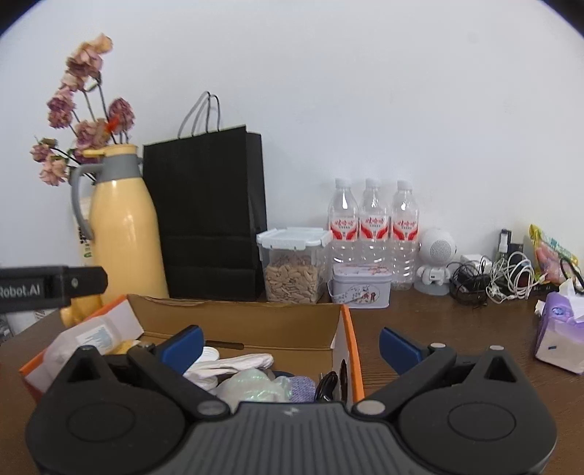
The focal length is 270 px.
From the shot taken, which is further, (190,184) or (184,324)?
(190,184)

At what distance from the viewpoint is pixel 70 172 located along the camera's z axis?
43.8 cm

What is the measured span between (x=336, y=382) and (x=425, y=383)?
0.21 meters

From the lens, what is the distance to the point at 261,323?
13.72 inches

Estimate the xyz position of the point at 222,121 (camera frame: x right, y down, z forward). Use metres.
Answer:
(-0.158, -0.318, 0.539)

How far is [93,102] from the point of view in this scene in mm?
548

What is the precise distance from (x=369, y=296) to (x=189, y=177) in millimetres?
402

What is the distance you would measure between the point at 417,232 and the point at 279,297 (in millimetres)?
301

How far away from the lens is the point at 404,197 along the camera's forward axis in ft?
1.65

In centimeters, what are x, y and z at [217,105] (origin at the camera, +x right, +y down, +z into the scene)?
(-17.2, -36.0, 52.8)

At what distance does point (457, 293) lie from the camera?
49.0cm

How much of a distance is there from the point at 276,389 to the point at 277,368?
0.15 m

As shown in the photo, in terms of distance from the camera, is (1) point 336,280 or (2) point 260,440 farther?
(1) point 336,280

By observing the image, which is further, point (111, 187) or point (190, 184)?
point (190, 184)

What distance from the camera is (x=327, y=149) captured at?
0.53 m

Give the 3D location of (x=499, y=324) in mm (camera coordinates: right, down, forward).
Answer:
(362, 107, 364)

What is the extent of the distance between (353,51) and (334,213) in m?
0.38

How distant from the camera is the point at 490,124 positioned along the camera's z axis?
17.65 inches

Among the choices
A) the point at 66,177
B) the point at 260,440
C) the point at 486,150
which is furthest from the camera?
the point at 486,150

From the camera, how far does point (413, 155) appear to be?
506 mm

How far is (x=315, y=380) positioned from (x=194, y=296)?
1.125ft

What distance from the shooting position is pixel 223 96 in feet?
1.71

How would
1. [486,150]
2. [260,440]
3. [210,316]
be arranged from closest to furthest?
[260,440]
[210,316]
[486,150]
